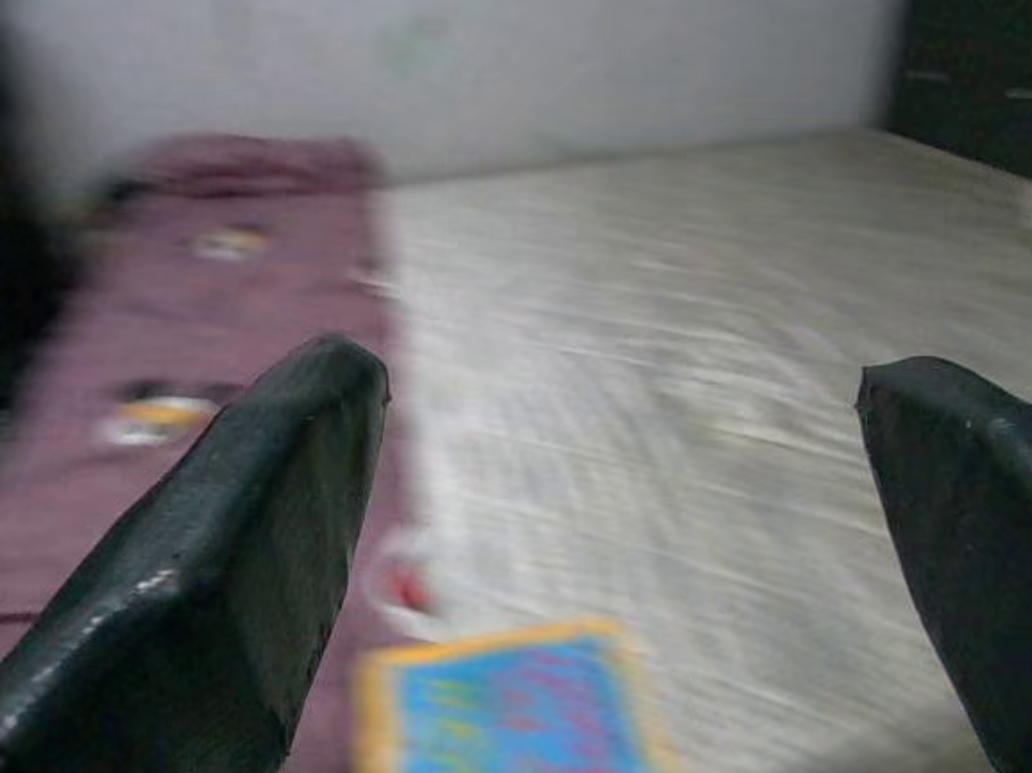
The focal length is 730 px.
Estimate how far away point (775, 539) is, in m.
0.612
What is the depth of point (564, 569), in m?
0.591
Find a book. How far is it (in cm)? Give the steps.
Position in the image: (510, 714)
Opposite edges: (355, 702), (639, 702)
Size in pixels = 639 - 355 = 284 px
Physical size ≈ 18.8 cm
Distance = focal length × physical size / size in pixels = 730 × 18.8 / 284 = 48.3 cm
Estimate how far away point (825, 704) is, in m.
0.487
